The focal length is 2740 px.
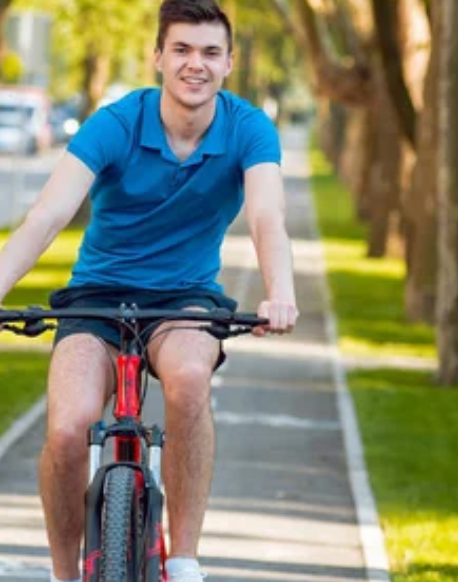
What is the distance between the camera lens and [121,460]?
22.8 ft

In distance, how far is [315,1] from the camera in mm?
31068

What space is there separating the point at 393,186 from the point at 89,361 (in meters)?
31.8

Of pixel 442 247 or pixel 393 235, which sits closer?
pixel 442 247

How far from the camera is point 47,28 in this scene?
40376mm

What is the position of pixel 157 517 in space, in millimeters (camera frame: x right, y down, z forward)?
(-183, 580, 7013)

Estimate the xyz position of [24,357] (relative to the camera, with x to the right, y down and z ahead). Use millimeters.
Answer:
(-1696, 551, 22708)

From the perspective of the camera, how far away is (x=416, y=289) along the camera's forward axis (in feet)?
94.0

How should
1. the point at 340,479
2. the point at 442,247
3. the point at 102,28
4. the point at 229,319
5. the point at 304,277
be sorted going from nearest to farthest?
the point at 229,319 < the point at 340,479 < the point at 442,247 < the point at 304,277 < the point at 102,28

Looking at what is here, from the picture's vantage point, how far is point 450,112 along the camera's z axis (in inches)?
826

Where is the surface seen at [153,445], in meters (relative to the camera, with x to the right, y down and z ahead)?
(-0.20, 0.40, 7.06)

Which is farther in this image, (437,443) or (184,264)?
(437,443)

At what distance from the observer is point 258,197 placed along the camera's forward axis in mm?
7142

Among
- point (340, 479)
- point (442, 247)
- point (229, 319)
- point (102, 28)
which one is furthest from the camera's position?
point (102, 28)

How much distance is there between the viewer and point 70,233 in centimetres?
4951

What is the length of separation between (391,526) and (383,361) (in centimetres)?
1081

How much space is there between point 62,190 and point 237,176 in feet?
1.63

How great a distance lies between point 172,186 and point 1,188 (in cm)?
5646

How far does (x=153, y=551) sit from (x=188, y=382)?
0.44 metres

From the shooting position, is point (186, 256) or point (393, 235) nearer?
point (186, 256)

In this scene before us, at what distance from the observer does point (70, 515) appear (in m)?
7.17

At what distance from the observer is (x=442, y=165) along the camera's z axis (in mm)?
21306

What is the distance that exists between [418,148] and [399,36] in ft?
9.38
